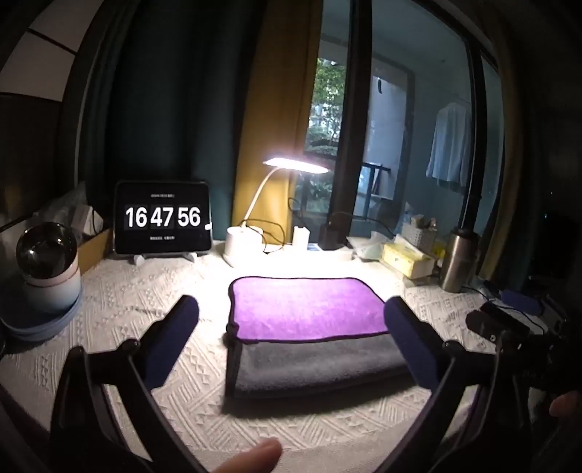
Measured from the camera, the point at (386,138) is 238.5 cm away.
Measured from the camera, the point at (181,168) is 51.3 cm away.
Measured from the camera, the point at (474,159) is 85.6 cm away.
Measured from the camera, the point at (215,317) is 32.0 cm away.
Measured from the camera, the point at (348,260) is 62.3 cm away.
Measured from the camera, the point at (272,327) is 31.7 cm away.
